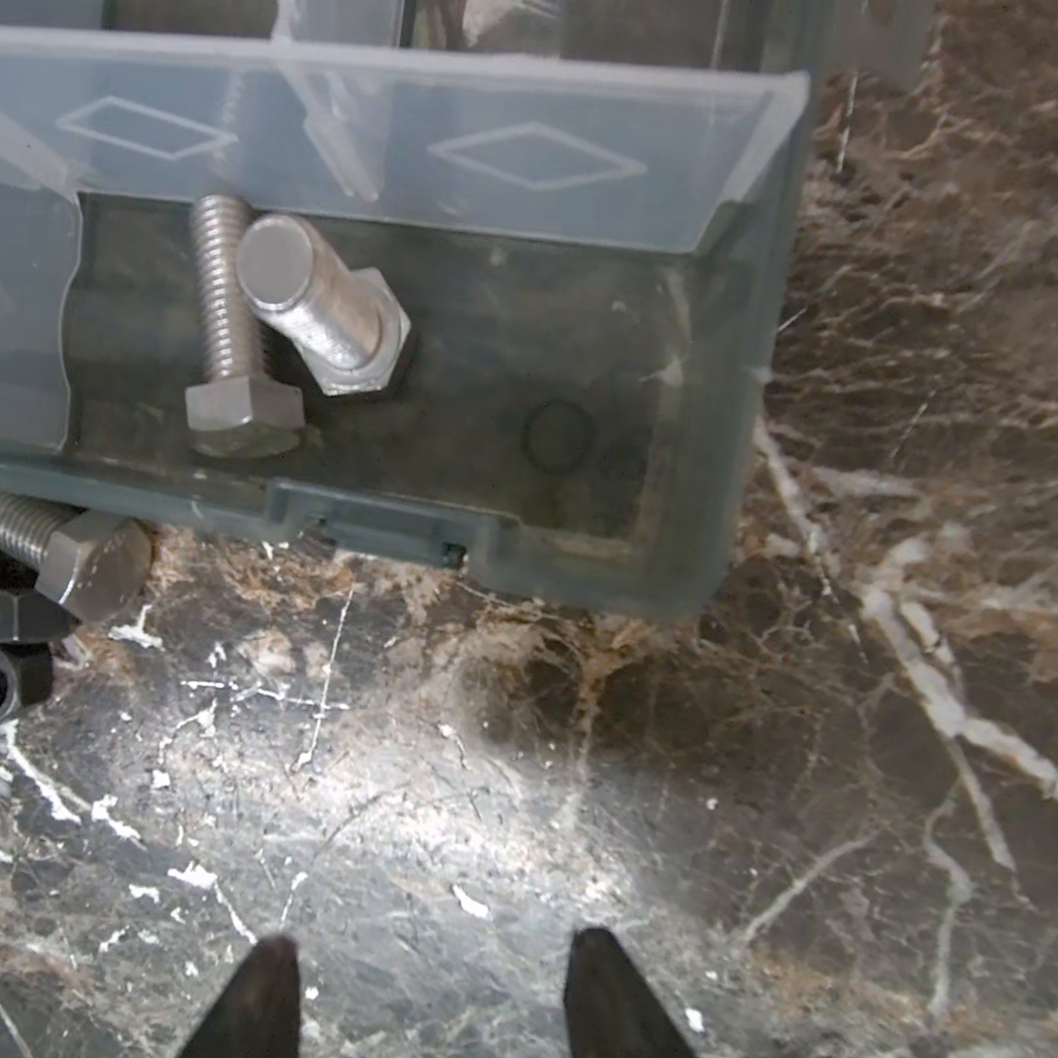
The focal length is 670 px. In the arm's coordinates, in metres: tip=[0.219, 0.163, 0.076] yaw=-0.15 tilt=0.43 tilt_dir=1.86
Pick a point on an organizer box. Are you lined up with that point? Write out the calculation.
Organizer box: at (617, 516)
Where the gripper would land: (482, 792)
Offset right in the picture ≈ 0.030 m
Offset up in the picture ≈ 0.061 m
Picture right, in the arm's axes = (cos(yaw), sin(yaw)) = (cos(-0.15), sin(-0.15)) = (0.989, -0.149)
Picture up, in the arm's axes = (-sin(yaw), cos(yaw)) = (0.149, 0.989)
Move = offset right * picture right + offset up * picture up = 0.030 * (0.989, -0.149) + 0.061 * (0.149, 0.989) = (0.039, 0.056) m
Target = tip + move = (0.219, 0.163) + (0.039, 0.056) = (0.258, 0.219) m
Length of the move = sqrt(0.039^2 + 0.056^2) = 0.068 m
Lined up (within 0.02 m)? 0.068 >= 0.02, so no
